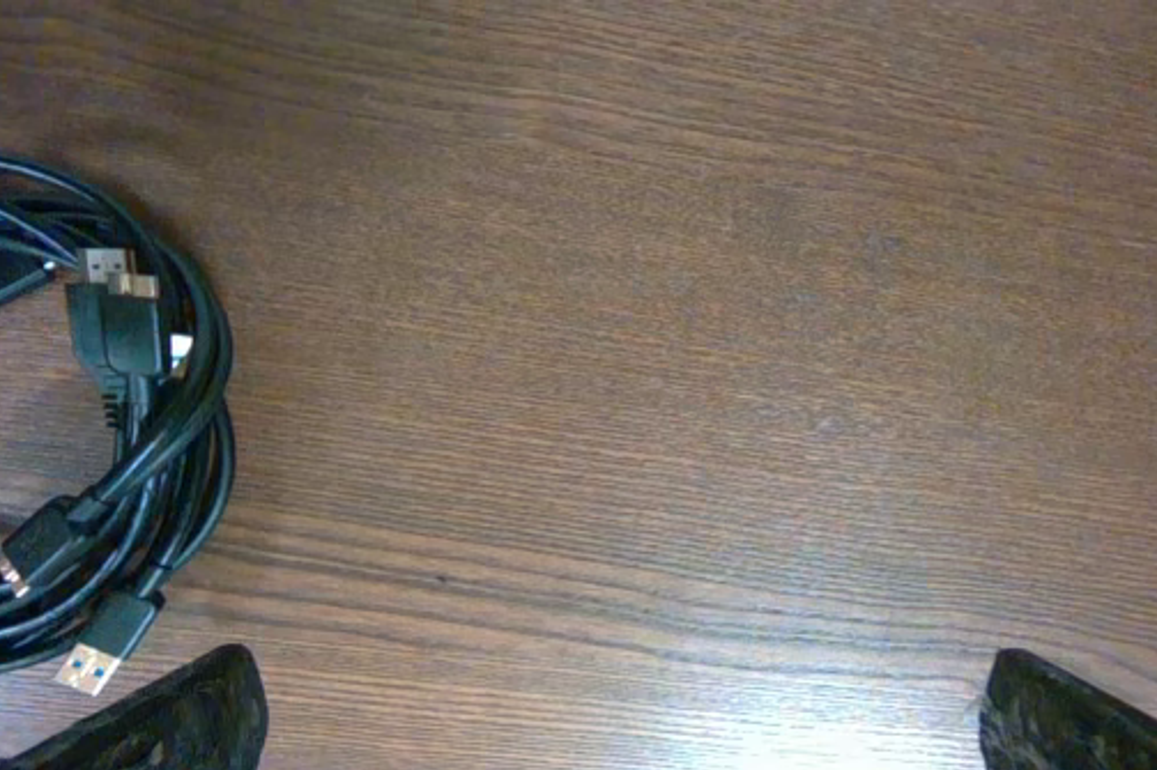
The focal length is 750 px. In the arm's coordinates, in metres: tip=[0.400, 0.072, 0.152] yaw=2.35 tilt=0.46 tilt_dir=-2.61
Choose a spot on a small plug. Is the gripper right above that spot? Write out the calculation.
Small plug: pixel (123, 617)
Going straight down, the gripper lands at: (570, 522)
Offset right in the picture ≈ -0.134 m
Offset up in the picture ≈ -0.025 m
Picture right, in the arm's axes = (cos(yaw), sin(yaw)) = (cos(2.35), sin(2.35)) = (-0.703, 0.711)
Picture up, in the arm's axes = (-sin(yaw), cos(yaw)) = (-0.711, -0.703)
Move = offset right × picture right + offset up × picture up = -0.134 × (-0.703, 0.711) + (-0.025) × (-0.711, -0.703) = (0.112, -0.078) m
Goal = tip + move = (0.400, 0.072) + (0.112, -0.078) = (0.512, -0.006) m
Distance to move = √(0.112² + (-0.078)²) = 0.136 m
Lined up (within 0.02 m)? 0.136 ≥ 0.02, so no
